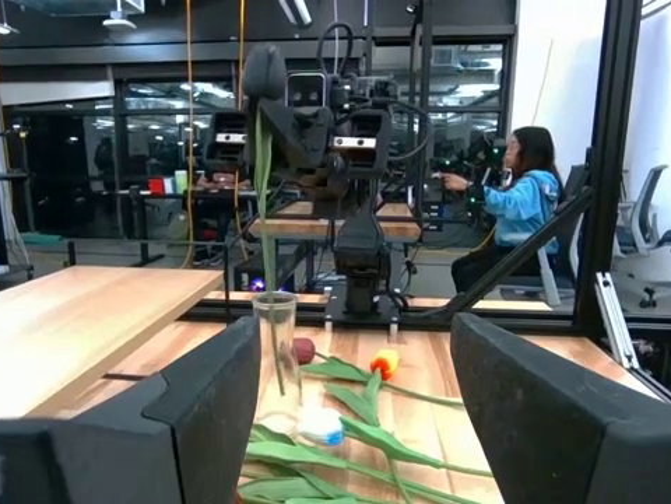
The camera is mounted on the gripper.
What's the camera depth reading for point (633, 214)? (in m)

Depth: 3.69 metres.

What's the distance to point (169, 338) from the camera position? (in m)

Somewhere near 0.71 metres.

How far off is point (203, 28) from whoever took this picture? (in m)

About 4.71 metres.

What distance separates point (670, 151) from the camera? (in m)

It's roughly 3.71 metres from the lens.

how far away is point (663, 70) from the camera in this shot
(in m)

Estimated at 3.73 metres.

